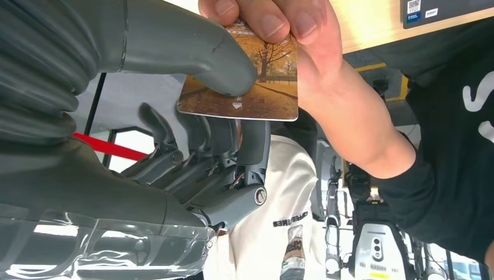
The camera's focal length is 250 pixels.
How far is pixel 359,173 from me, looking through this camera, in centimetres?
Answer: Roughly 151.3 centimetres.
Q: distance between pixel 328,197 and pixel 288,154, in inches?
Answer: The distance is about 33.5 inches.
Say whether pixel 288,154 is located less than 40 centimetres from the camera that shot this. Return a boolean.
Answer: false
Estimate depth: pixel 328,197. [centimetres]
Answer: It's about 151.2 centimetres away.
